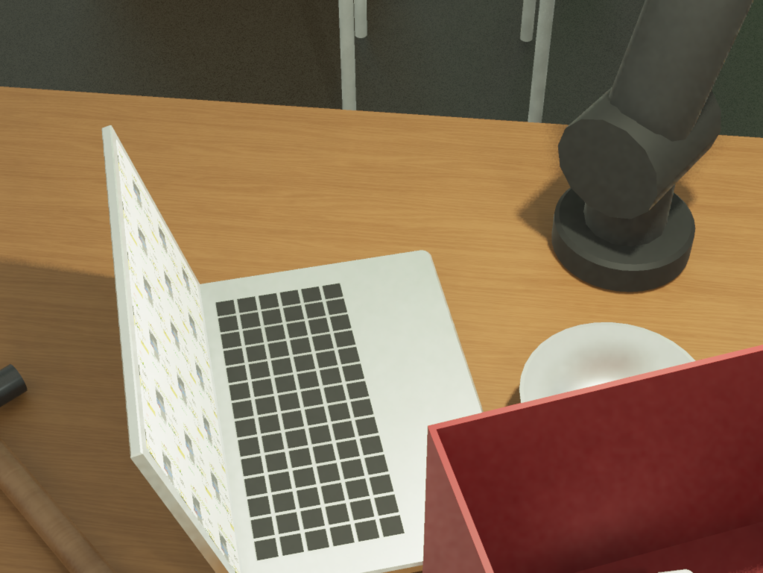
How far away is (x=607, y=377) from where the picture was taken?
1032mm

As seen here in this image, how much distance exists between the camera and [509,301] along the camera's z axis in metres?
1.109

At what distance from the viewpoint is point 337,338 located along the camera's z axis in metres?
1.063

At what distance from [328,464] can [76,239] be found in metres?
0.362

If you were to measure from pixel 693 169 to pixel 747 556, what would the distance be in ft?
1.439

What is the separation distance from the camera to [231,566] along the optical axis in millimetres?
880

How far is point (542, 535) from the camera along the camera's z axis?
86.4 cm

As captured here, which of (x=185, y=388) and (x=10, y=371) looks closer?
(x=185, y=388)

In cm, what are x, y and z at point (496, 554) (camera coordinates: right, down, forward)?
(8.0, 18.6, 86.4)

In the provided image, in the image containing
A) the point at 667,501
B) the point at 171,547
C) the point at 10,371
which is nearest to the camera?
the point at 667,501

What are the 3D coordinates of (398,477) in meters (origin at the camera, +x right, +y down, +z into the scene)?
(0.013, 0.148, 0.966)

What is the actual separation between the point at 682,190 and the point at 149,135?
53.6 cm

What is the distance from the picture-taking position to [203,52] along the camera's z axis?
2831 millimetres

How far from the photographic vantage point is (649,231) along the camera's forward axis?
109.7cm

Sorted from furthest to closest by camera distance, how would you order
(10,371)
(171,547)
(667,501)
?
(10,371) → (171,547) → (667,501)

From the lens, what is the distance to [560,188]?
121.1 centimetres

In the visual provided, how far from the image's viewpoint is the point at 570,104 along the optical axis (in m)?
2.693

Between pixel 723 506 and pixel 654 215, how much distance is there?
0.926 ft

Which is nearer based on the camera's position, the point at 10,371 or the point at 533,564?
the point at 533,564

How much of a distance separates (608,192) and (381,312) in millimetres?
219

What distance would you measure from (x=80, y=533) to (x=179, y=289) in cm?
21.2

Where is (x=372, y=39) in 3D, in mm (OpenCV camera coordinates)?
(-20, -565, 2860)

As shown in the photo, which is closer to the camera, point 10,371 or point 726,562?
point 726,562
